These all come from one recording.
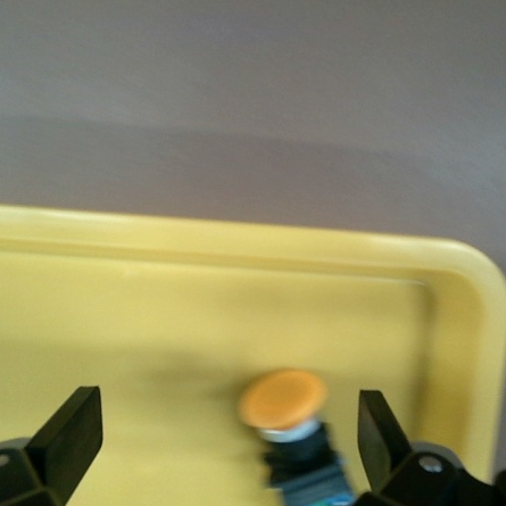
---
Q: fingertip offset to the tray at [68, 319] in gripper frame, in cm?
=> Left 8.3 cm / up 1.5 cm / forward 5.2 cm
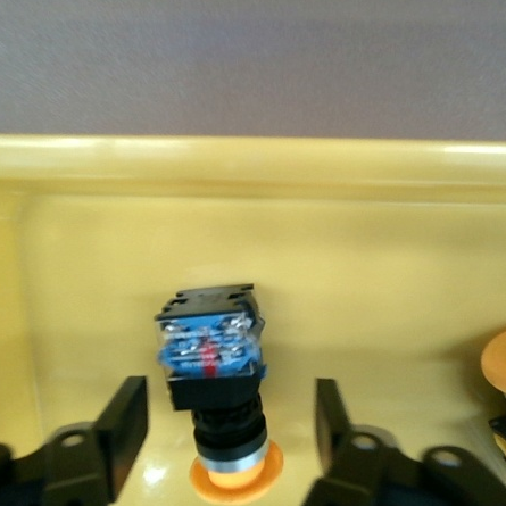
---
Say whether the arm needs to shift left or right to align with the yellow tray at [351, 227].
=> Right
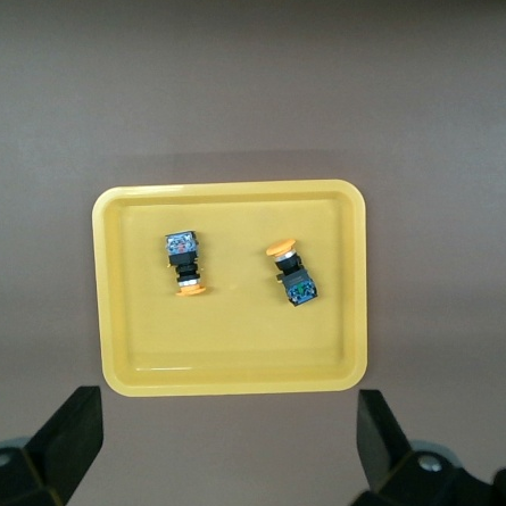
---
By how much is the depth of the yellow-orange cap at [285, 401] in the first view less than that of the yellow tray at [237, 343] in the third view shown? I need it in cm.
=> 37.5 cm
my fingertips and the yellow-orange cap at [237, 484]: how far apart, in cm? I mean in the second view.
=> 3.5 cm
